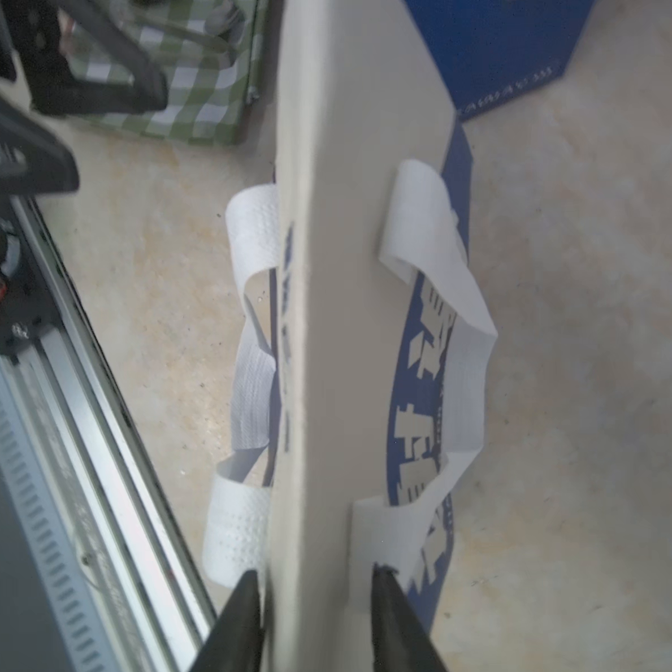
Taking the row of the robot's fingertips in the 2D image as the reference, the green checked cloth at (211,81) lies above it.
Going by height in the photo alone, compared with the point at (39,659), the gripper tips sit higher.
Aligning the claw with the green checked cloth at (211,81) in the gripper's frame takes 10.9 centimetres left and 15.0 centimetres up.
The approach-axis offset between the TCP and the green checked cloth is 37.9 centimetres.
